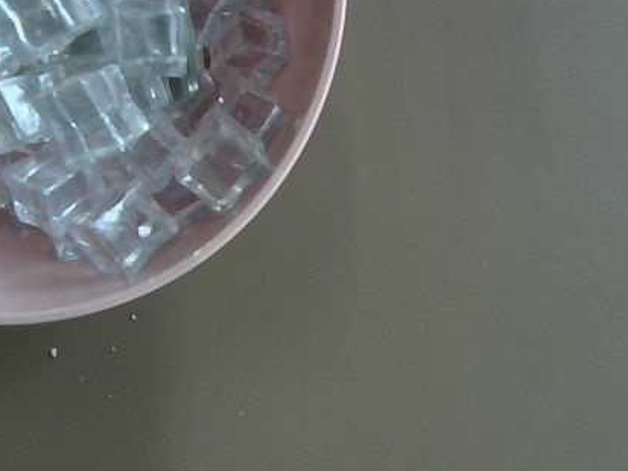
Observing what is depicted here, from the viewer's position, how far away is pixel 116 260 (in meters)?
0.219

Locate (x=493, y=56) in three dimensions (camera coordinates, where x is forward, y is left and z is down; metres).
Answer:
(0.295, -0.076, -0.075)

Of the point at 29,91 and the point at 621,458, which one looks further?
the point at 621,458

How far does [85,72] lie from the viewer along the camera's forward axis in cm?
20.8

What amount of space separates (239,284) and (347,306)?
1.86 inches

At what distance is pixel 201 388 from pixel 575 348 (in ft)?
0.534

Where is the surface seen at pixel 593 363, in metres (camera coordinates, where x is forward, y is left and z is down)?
(0.308, -0.121, 0.056)

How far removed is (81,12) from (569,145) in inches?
7.99

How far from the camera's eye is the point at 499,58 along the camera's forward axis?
29.5 cm

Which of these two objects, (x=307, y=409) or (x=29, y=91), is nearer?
(x=29, y=91)

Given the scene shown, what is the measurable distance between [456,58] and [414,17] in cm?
2.5

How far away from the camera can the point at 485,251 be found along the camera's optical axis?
302 millimetres

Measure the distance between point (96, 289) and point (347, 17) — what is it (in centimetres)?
15.5

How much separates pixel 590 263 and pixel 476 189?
0.059m

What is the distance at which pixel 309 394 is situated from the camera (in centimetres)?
30.7

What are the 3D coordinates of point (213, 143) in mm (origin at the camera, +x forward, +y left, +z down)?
(224, 32, -29)

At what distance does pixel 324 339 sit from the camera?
305mm

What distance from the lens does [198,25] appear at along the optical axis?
0.802 feet

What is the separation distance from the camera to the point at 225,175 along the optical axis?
8.81 inches

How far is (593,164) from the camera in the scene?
0.983 ft

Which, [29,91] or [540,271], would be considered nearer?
[29,91]
